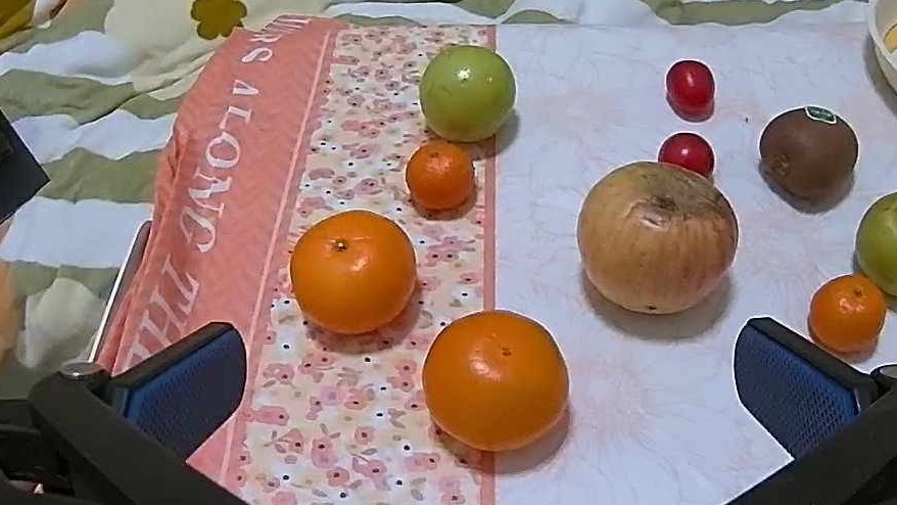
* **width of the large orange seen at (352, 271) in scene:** 0.057 m
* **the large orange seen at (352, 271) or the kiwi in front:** The large orange
